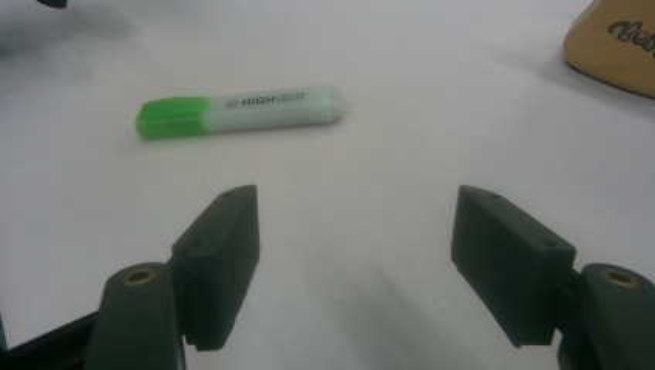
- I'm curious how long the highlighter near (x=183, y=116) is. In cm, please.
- about 12.3 centimeters
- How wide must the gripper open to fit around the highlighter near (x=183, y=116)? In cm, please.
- about 2.1 centimeters
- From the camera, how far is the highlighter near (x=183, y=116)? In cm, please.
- about 19.3 centimeters
